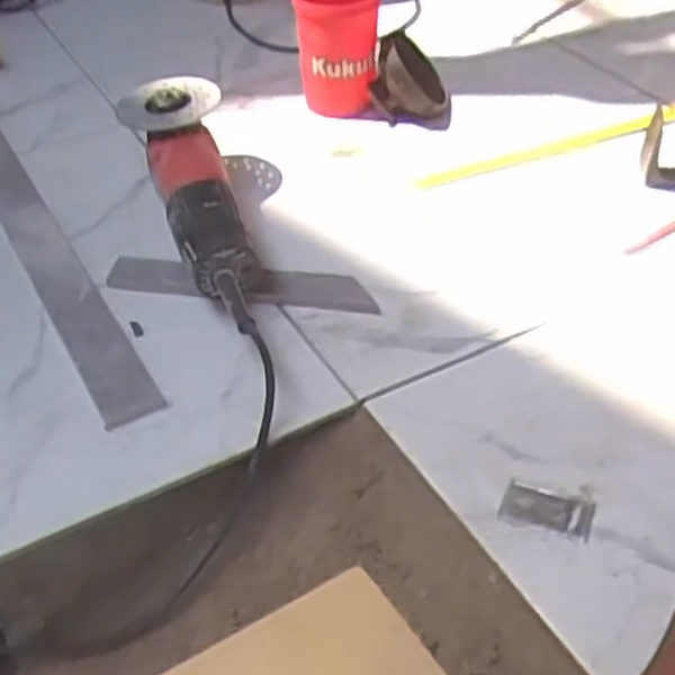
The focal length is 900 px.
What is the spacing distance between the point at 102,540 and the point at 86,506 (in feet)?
0.139

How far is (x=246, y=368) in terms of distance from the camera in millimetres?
704

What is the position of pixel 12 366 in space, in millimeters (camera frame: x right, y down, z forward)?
(-256, 22, 698)

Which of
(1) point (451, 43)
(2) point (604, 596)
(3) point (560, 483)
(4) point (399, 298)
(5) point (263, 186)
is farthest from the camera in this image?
(1) point (451, 43)

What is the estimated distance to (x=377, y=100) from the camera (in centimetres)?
95.9

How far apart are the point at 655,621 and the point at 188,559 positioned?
32.5cm

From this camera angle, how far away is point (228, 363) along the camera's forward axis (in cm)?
70.7

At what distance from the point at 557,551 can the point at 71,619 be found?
35.2 cm

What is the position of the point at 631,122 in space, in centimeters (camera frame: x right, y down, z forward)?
(30.9, -22.6, 97.9)

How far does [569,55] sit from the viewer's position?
1.126m

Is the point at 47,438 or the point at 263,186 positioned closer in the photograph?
the point at 47,438

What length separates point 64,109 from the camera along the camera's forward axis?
1001 millimetres

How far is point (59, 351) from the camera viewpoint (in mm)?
704

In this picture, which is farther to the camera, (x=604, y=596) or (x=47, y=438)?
(x=47, y=438)

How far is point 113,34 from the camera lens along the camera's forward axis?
1.136 metres

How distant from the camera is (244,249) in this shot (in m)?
0.705

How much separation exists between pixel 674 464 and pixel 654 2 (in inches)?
31.69

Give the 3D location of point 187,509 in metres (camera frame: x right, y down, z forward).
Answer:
(-0.111, 0.127, 0.656)

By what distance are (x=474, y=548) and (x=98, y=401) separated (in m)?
0.296

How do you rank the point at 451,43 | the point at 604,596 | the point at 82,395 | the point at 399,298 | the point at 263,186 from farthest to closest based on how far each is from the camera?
1. the point at 451,43
2. the point at 263,186
3. the point at 399,298
4. the point at 82,395
5. the point at 604,596

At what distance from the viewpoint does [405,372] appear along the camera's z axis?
0.696 metres

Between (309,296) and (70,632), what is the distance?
12.86 inches

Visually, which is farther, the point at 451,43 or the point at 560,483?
the point at 451,43
